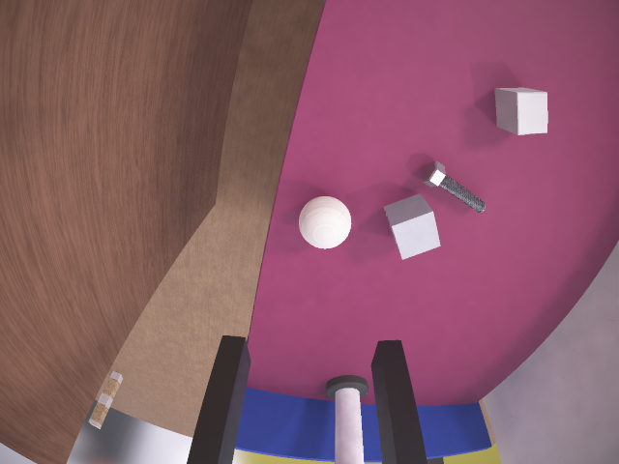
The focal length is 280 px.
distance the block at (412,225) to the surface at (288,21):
962 millimetres
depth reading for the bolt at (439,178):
278 millimetres
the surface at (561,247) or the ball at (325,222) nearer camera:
the ball at (325,222)
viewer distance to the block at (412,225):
284 millimetres
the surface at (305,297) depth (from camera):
404 millimetres
